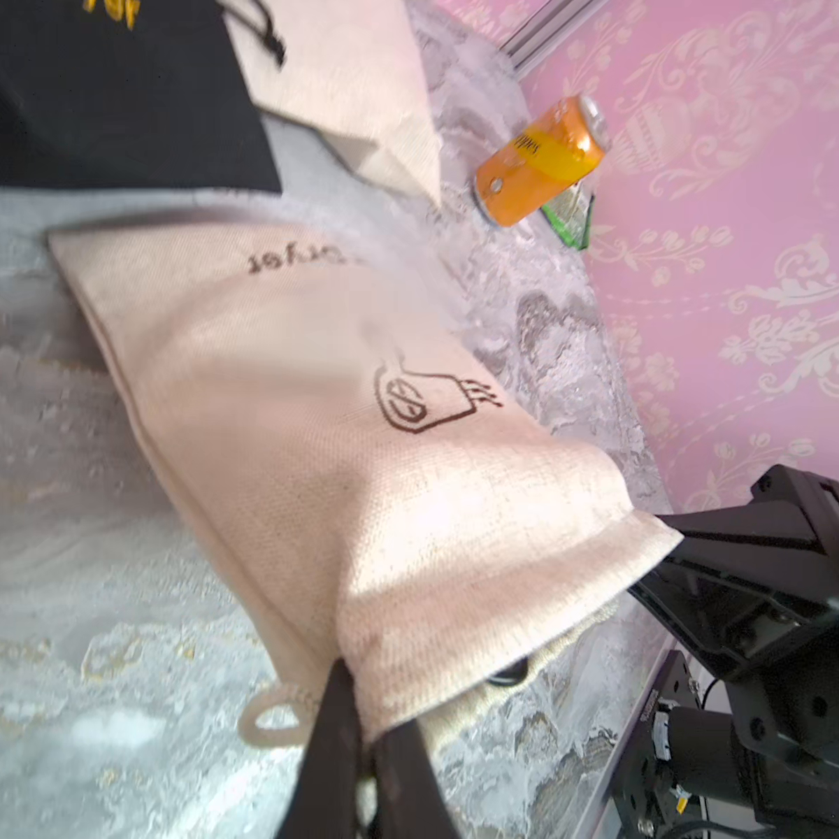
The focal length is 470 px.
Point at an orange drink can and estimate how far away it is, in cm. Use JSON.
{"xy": [555, 152], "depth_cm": 41.5}
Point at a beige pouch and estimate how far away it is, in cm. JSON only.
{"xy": [350, 85], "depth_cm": 29.0}
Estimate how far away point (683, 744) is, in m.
0.41
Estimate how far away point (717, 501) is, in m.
0.65
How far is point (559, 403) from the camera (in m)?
0.49
